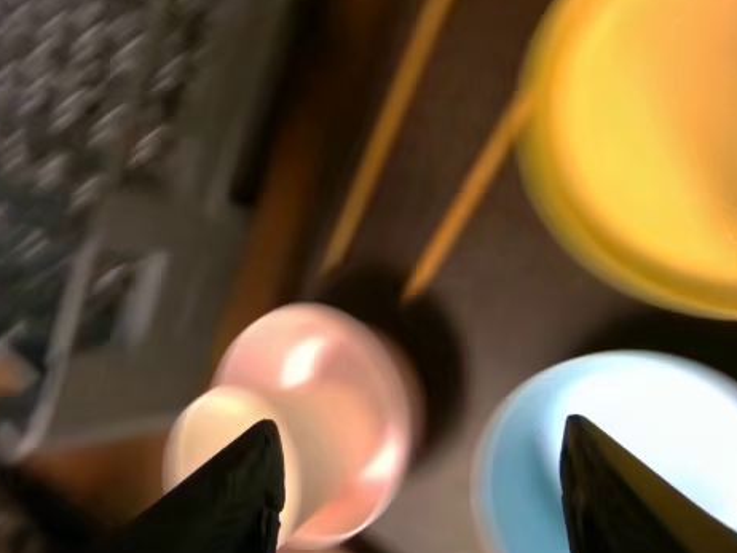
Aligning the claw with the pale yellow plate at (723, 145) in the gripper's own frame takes 13.5 centimetres right and 2.9 centimetres up.
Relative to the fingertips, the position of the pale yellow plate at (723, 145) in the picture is higher.
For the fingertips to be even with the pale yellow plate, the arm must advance 15.6 centimetres.
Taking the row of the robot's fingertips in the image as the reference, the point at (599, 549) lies below it.
